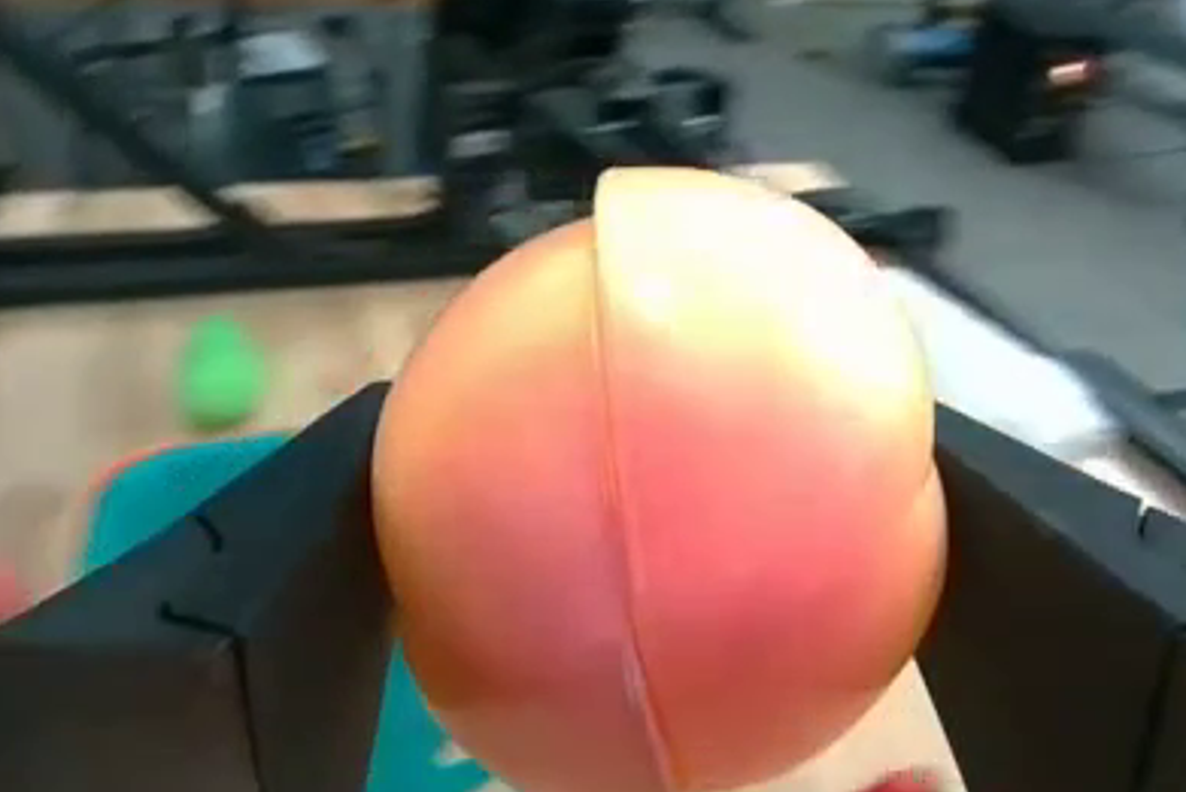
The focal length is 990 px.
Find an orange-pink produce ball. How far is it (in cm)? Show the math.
Position in the image: (656, 505)
Edge pixels: (384, 548), (933, 418)
Span in the image = √((933 − 384)² + (548 − 418)²) = 564 px
Real span ≈ 4.7 cm
Distance = focal length × real span ÷ span in the image = 990 × 4.7 ÷ 564 = 8.2 cm
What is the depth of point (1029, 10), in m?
3.544
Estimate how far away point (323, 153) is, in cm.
261.4
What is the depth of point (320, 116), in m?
2.811
